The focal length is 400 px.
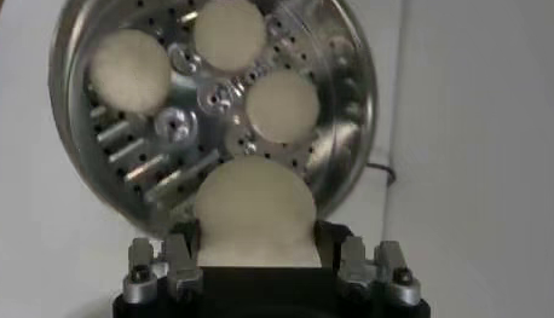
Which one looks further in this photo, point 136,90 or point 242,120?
point 242,120

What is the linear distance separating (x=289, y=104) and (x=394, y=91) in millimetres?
343

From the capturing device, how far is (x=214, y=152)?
1.303 feet

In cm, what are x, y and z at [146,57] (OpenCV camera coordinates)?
(-11.9, -9.2, 34.6)

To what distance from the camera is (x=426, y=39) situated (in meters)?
0.637

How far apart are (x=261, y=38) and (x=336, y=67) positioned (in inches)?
3.31

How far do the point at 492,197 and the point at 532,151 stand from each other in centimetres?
6.6

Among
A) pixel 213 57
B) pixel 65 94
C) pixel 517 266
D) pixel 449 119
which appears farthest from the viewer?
pixel 449 119

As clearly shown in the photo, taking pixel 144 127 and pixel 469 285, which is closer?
pixel 144 127

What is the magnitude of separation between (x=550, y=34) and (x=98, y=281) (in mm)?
581

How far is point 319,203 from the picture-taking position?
14.26 inches

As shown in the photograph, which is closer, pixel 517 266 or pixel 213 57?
pixel 213 57

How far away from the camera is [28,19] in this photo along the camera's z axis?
18.80 inches

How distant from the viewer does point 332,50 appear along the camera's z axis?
416mm

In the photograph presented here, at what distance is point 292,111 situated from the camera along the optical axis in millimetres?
385

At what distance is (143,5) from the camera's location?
390mm

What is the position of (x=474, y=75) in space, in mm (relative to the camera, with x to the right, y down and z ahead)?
(254, -109, 531)

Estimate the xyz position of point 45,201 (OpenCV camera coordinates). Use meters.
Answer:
(-0.282, 0.052, 0.459)

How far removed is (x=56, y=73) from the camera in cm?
29.2

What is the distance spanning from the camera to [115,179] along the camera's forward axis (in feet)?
1.156

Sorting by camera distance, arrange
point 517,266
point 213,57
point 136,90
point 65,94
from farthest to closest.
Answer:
point 517,266, point 213,57, point 136,90, point 65,94

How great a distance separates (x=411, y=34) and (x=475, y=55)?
159 mm

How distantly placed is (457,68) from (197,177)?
1.295 ft
